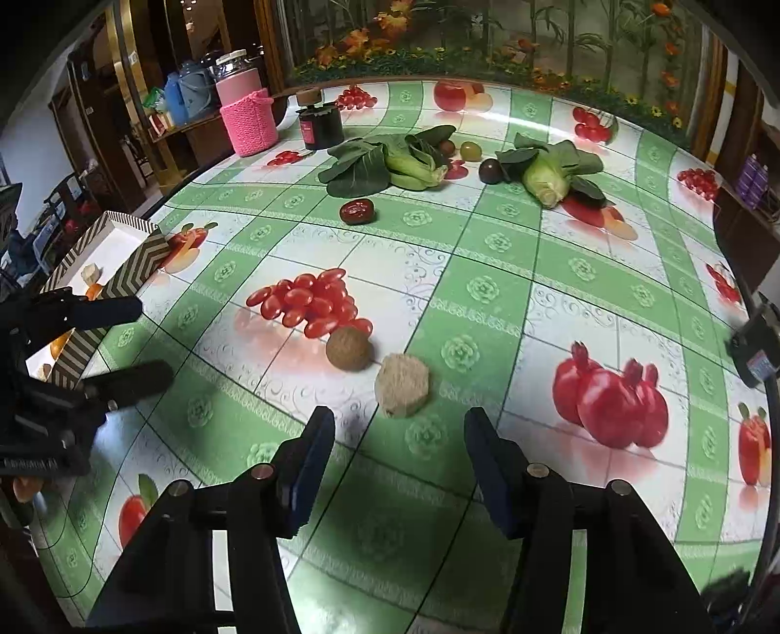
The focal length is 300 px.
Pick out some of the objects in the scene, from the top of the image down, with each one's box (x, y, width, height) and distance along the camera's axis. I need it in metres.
pink knitted basket: [220, 88, 58, 69], 0.324 m
black jar: [296, 88, 48, 62], 0.317 m
brown round fruit: [438, 139, 18, 19], 0.287 m
green round fruit: [460, 141, 22, 21], 0.282 m
brown round fruit: [478, 158, 26, 26], 0.250 m
brown round fruit: [326, 326, 47, 46], 0.144 m
beige polygonal block: [375, 354, 54, 63], 0.131 m

